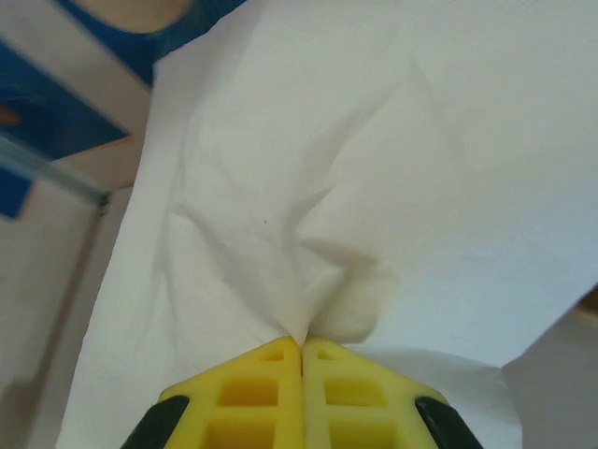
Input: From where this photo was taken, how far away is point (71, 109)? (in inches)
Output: I'd estimate 24.6 inches.
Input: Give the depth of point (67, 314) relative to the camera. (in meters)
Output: About 0.752 meters.
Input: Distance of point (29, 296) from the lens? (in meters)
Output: That's 0.756 meters.
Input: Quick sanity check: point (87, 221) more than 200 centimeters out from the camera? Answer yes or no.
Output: No.
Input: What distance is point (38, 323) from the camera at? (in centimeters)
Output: About 76.7 centimeters from the camera.
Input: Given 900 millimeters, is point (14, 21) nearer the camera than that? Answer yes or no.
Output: Yes.
